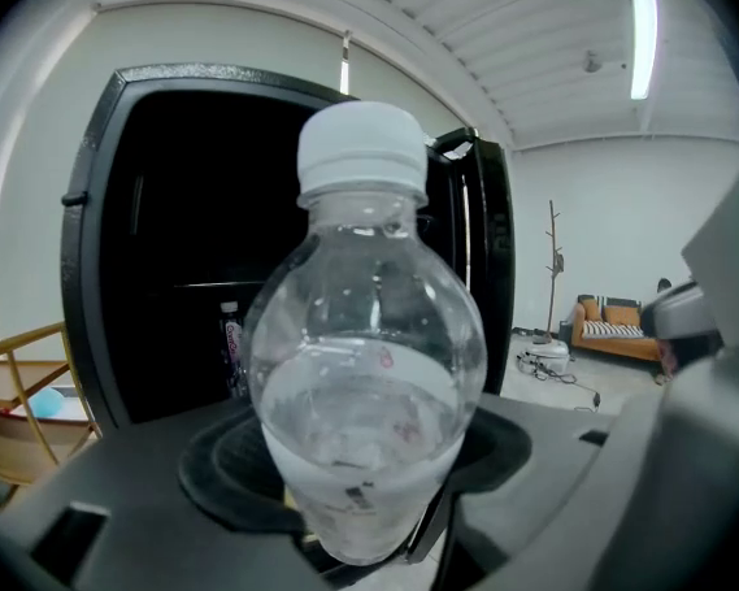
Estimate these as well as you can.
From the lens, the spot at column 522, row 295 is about 242cm away.
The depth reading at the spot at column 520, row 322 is 245cm.
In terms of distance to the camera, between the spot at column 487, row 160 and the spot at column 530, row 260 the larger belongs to the spot at column 530, row 260.
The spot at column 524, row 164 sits 225cm from the camera.
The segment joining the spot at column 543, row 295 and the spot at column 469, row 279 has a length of 309cm.
